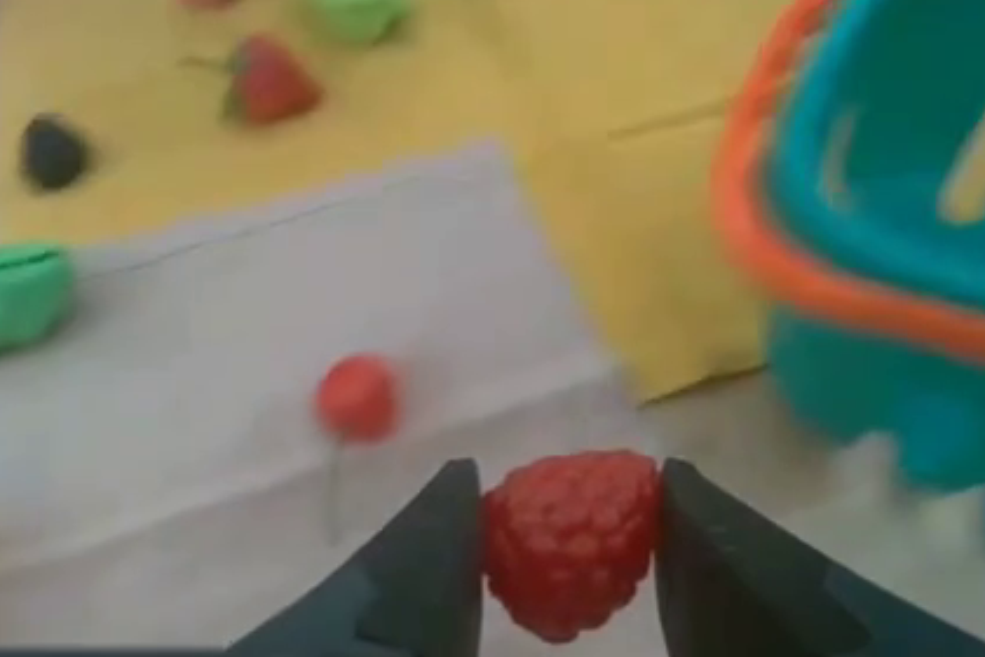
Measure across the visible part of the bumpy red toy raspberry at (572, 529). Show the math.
Actual span ~ 2.4 cm
Opposite edges: (572, 456), (572, 639)
Span in the image = 639 - 456 = 183 px
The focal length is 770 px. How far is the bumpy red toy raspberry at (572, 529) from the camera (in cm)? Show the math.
Depth = focal length * actual span / span in the image = 770 * 2.4 / 183 = 10.1 cm
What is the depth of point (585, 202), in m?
0.280
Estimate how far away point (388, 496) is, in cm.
22.5
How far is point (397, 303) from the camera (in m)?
0.261
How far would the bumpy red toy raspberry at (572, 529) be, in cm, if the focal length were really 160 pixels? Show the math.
Depth = focal length * actual span / span in the image = 160 * 2.4 / 183 = 2.1 cm
